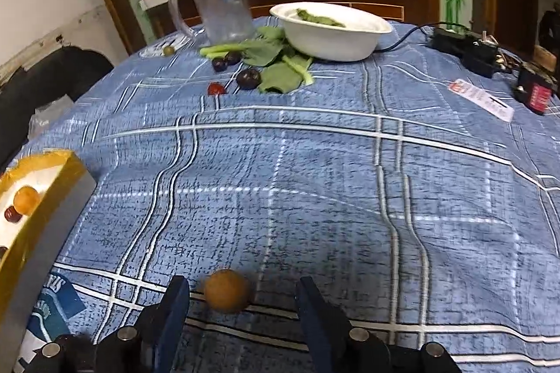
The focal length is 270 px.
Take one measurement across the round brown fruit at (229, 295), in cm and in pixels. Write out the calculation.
Actual span ≈ 2.2 cm
Opposite edges: (229, 268), (229, 314)
Span in pixels = 314 - 268 = 46 px
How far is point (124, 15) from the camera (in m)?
1.06
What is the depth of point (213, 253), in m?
0.15
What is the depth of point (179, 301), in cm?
9.9
